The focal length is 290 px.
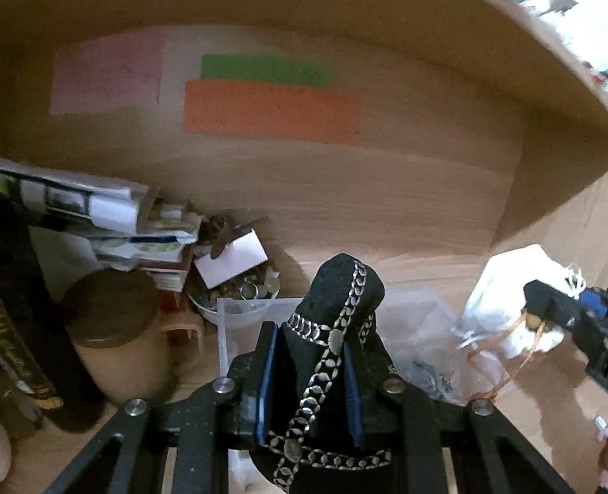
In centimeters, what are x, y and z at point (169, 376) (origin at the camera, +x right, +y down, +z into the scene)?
(-12.6, 11.9, 23.2)

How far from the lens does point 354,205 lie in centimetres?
38.2

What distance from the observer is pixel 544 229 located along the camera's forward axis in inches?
14.01

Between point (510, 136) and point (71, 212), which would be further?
point (510, 136)

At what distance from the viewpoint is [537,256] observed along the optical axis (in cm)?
14.9

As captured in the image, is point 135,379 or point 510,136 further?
point 510,136

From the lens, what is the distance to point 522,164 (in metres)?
0.392

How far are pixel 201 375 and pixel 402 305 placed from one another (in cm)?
23.9

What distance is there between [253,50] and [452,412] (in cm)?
33.6

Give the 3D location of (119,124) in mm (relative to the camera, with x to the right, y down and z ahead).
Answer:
(-206, -138, 259)

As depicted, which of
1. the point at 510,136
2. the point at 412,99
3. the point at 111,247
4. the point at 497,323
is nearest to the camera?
the point at 497,323

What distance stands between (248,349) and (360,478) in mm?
240

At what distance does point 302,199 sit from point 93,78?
30.2 cm

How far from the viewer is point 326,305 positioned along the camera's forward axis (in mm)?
104

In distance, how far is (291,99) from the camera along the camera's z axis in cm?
29.6

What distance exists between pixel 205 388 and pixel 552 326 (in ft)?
0.612

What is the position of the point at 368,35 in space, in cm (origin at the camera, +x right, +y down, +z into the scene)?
(6.7, -22.6, 24.8)

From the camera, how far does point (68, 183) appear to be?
0.530 feet

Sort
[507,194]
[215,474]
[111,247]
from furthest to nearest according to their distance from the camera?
[507,194] > [111,247] > [215,474]

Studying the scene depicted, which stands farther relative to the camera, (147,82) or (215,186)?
(215,186)

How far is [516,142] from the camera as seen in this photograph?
37.9 centimetres

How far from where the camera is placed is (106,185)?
18.0cm

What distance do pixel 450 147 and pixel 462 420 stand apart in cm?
39.5
